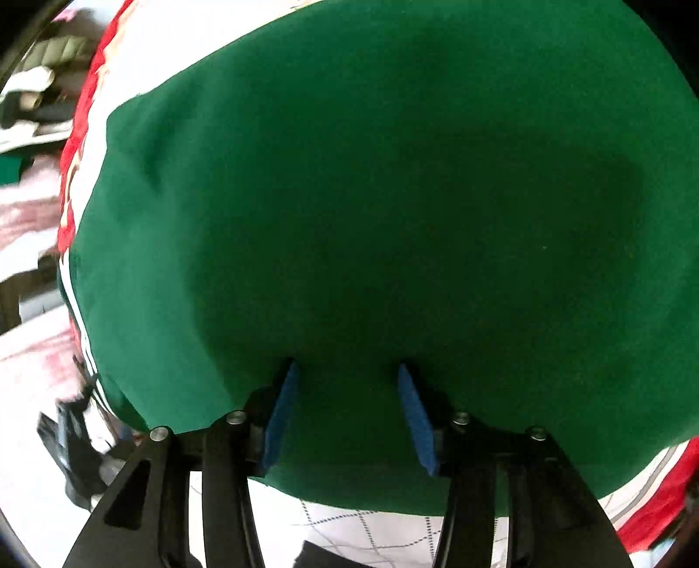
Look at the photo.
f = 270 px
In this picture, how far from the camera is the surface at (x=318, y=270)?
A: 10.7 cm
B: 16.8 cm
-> A
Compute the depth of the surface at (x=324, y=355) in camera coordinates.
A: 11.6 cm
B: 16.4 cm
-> A
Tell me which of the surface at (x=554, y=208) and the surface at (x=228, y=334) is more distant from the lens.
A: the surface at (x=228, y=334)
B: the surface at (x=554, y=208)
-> A
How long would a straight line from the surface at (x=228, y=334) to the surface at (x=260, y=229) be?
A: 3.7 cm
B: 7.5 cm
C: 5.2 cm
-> C
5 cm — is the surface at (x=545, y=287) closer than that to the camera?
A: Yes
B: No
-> B
